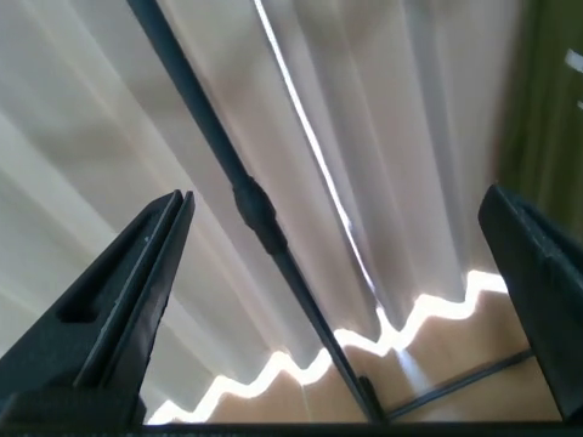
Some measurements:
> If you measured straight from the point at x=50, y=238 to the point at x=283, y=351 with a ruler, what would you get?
about 0.569 m
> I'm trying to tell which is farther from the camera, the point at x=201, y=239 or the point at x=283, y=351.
the point at x=283, y=351
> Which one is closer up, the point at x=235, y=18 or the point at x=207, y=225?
the point at x=235, y=18
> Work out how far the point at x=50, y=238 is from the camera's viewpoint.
about 0.637 m
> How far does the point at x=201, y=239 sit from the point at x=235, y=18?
about 0.359 m
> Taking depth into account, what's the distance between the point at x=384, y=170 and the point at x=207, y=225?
about 0.317 m
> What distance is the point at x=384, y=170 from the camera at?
about 0.677 m
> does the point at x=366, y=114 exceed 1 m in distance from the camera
no
